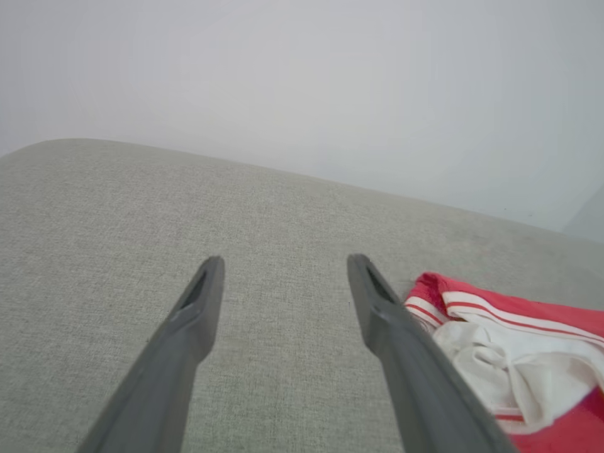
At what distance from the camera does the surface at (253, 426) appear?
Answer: 16.2 cm.
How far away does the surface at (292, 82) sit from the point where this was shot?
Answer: 50.9 cm.
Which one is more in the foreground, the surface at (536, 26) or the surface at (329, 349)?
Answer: The surface at (329, 349).
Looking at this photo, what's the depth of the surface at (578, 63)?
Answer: 52.1 cm.
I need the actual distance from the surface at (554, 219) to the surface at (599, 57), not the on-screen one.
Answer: 36.2 cm.
